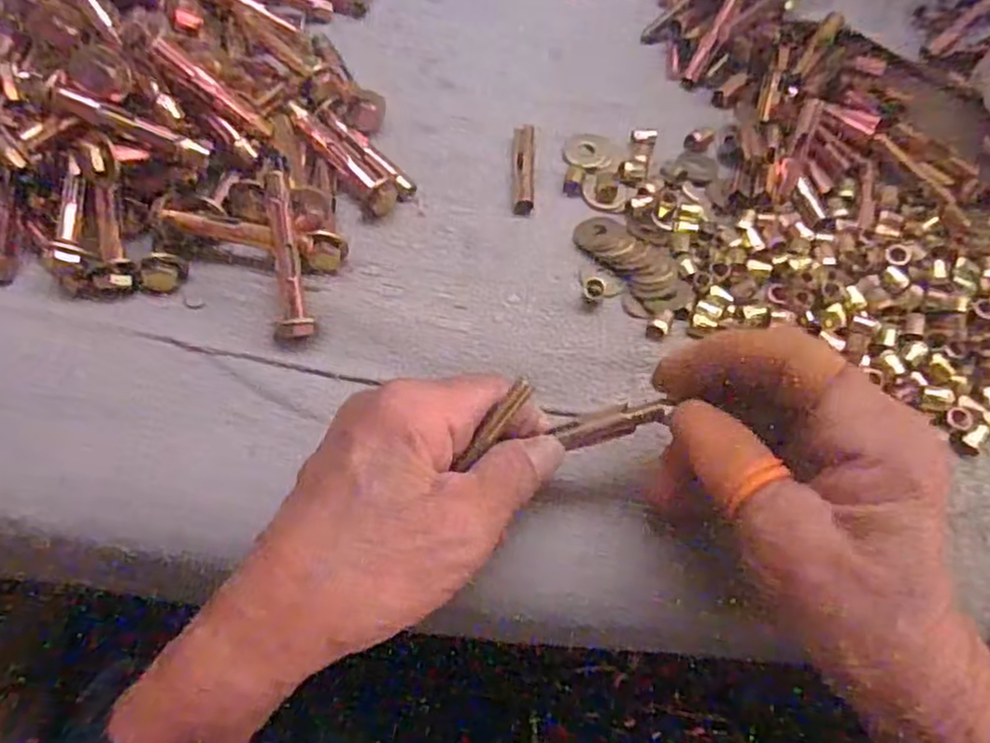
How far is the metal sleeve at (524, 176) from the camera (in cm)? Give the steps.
Endpoints: (524, 125), (523, 217)
Real size ≈ 4.3 cm
Apparent size = √((524 − 523)² + (217 − 125)²) = 92 px
Focal length ≈ 700 px
Depth = focal length × real size ÷ apparent size = 700 × 4.3 ÷ 92 = 32.7 cm
